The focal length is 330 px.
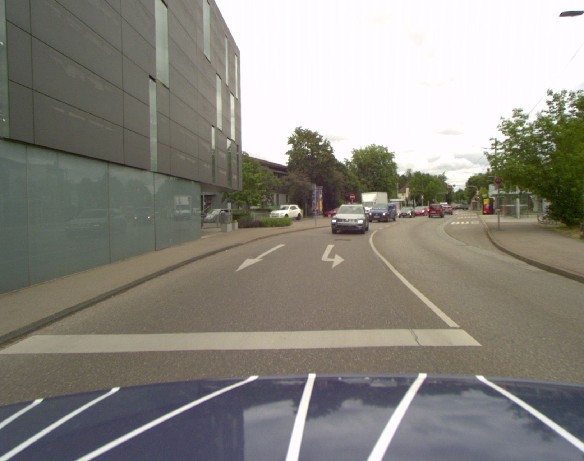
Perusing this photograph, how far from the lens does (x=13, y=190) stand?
6.48m

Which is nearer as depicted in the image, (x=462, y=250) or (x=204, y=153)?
(x=462, y=250)

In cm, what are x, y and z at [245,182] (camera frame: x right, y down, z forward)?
(-368, -399, 2721)

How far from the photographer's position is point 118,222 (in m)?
9.70

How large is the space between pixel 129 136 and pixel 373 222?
24.2 m

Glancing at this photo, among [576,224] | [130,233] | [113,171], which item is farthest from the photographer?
[576,224]

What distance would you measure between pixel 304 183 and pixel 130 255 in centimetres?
3258

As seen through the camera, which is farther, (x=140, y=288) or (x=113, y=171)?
(x=113, y=171)

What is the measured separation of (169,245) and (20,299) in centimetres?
646

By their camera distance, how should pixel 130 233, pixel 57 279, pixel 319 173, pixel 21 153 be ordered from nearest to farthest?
pixel 21 153
pixel 57 279
pixel 130 233
pixel 319 173

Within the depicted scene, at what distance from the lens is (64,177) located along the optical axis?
25.1 feet

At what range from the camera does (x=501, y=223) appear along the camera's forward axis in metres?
22.3

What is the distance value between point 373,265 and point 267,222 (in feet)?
54.4

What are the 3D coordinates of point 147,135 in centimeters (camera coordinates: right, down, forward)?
(-469, -314, 1093)

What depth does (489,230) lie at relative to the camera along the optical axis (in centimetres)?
1830

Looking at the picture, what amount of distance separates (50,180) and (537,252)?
1357 centimetres

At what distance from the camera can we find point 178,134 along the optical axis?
13.2 metres

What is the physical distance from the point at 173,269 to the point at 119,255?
7.10 ft

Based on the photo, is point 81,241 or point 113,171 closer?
point 81,241

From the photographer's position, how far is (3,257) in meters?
6.30

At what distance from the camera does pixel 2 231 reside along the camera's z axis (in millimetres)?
6292

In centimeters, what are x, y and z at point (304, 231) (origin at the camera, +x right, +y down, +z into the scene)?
(85, 5, 2035)

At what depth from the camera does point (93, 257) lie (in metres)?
8.75
